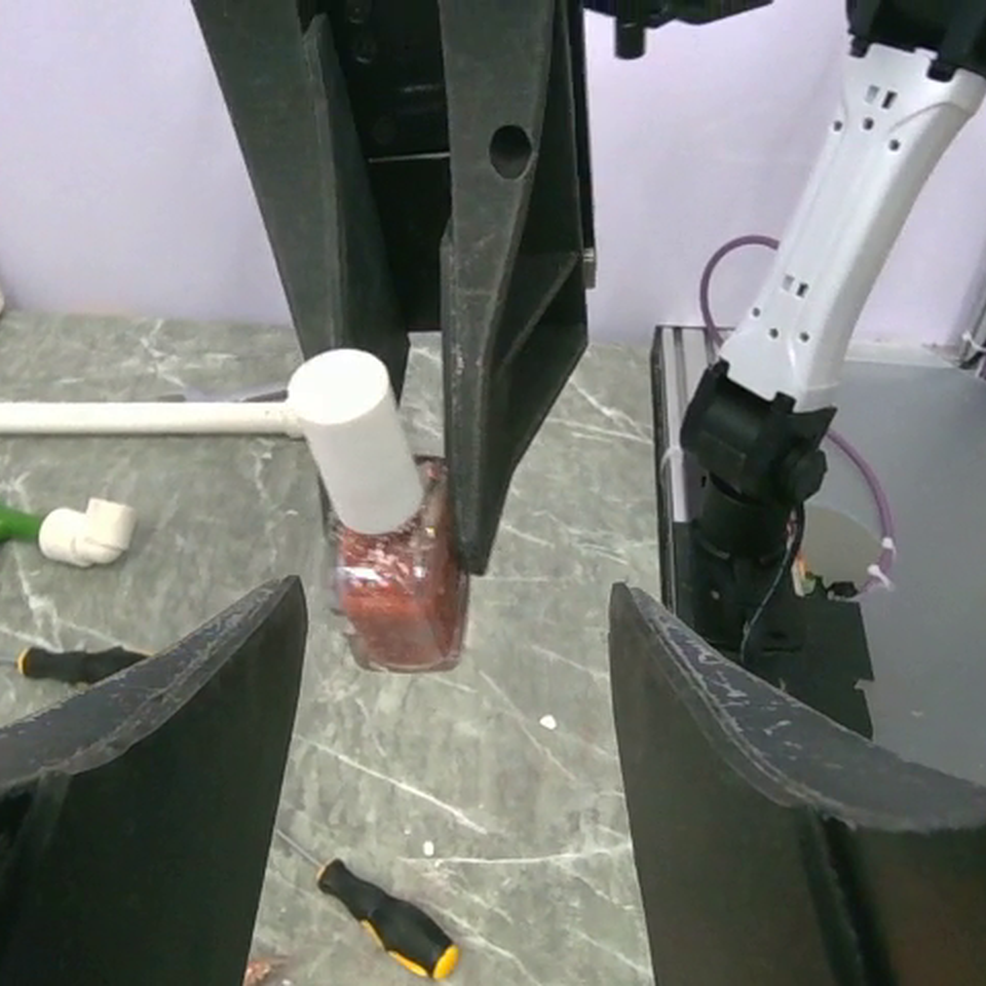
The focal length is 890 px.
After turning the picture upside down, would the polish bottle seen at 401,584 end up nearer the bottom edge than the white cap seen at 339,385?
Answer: no
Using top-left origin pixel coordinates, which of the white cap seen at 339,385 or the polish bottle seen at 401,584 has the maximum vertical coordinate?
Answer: the polish bottle
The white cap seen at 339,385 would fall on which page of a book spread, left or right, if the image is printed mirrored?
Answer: right
